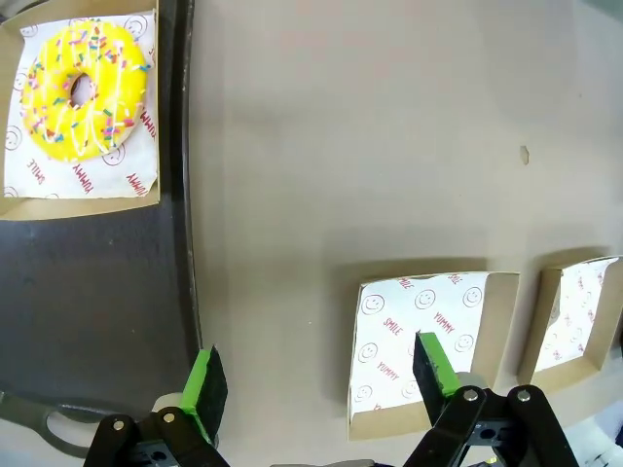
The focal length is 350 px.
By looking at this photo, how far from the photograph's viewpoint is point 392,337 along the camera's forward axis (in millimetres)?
269

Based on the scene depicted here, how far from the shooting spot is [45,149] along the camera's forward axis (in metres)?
0.171

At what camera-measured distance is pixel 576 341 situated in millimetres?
304

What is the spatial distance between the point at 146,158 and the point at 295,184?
0.330 feet

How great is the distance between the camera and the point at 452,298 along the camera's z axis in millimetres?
267

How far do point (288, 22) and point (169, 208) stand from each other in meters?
0.149

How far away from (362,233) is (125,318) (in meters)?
0.188

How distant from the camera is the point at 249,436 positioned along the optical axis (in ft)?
0.913

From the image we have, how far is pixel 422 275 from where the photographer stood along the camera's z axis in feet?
0.785

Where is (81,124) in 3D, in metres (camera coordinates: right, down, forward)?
(-0.134, -0.067, 0.167)

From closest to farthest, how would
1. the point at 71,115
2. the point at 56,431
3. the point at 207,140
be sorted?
the point at 71,115
the point at 207,140
the point at 56,431

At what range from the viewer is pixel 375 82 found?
0.223m

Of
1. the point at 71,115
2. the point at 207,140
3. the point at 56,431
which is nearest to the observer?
the point at 71,115

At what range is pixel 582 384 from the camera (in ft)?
1.080

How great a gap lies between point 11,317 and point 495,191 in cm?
42.7

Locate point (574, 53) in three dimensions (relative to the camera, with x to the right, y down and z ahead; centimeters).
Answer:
(25.0, -17.4, 23.1)

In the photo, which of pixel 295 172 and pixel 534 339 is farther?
pixel 534 339

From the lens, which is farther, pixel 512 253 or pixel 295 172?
pixel 512 253

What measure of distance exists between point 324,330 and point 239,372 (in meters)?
0.076

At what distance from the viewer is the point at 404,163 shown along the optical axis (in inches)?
9.38

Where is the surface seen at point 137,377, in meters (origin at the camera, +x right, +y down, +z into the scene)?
(-0.142, 0.115, 0.249)

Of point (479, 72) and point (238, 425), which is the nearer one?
point (479, 72)

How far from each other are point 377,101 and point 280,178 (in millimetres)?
85
